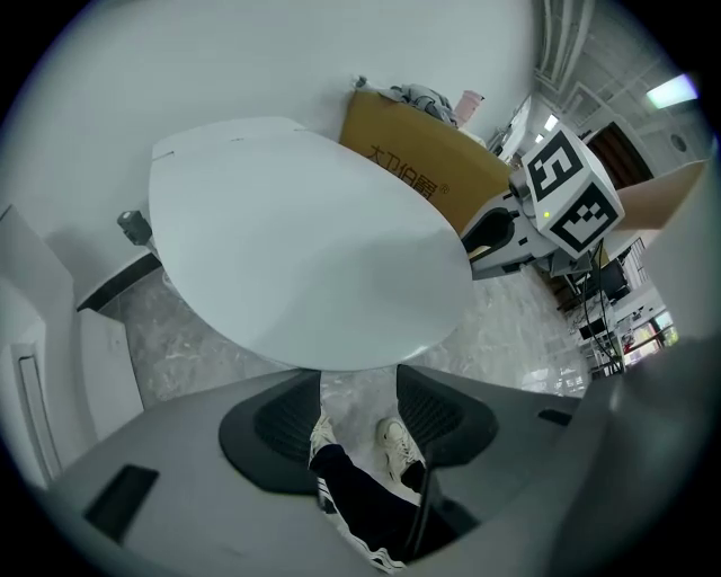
Query: What depth would a depth sensor at the camera report for the spot at (x=394, y=162), in millimetres? Roughly is fine. Say it as you would aloud.
Result: five hundred sixty-nine millimetres
Query: What's the distance to the spot at (x=488, y=294) from the camera position, in millimetres? Roughly is fine. Say it as you would aloud.
Result: one thousand sixty-five millimetres
Query: From the spot at (x=501, y=290), how far is the spot at (x=377, y=425), in millimetres? Roughly is fine. Say it as you would aloud.
Result: one thousand three hundred ninety-eight millimetres
Query: From the camera, how far is the spot at (x=472, y=236), in millimetres? Roughly is fine. Say it as you would aloud.
Result: two hundred three millimetres
Query: What depth does the camera see the spot at (x=496, y=348) at, in millimetres? Roughly is fine. Say it as you would aloud.
Result: eight hundred forty-four millimetres
Query: Compute the depth of the spot at (x=501, y=290) in camera coordinates. Answer in millimetres. Roughly is fine. Say it as you would aloud.
Result: one thousand one hundred sixty-six millimetres
